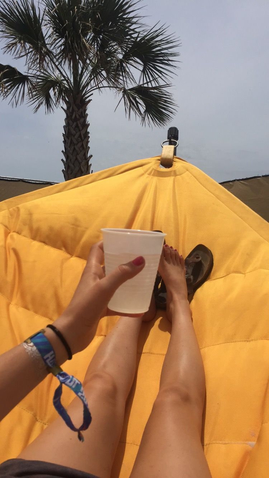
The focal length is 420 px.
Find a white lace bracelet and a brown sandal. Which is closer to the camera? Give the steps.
White lace bracelet: at (35, 357), depth ≈ 48.0 cm
Brown sandal: at (192, 274), depth ≈ 94.7 cm
Comparison: 48.0 < 94.7
Closer: white lace bracelet
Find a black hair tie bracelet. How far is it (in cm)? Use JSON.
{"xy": [61, 340], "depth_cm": 50.1}
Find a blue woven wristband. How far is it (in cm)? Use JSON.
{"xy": [62, 379], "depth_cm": 47.6}
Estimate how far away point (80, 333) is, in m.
0.52
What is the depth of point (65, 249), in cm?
100.6
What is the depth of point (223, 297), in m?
0.85
